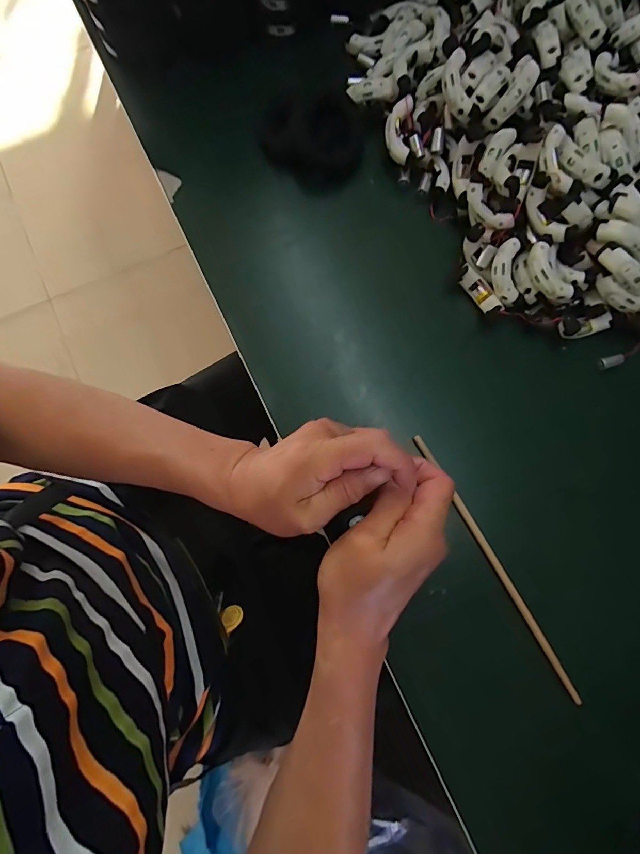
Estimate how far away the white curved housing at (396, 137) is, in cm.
37.3
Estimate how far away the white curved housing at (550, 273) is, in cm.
33.8
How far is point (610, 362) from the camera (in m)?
0.35
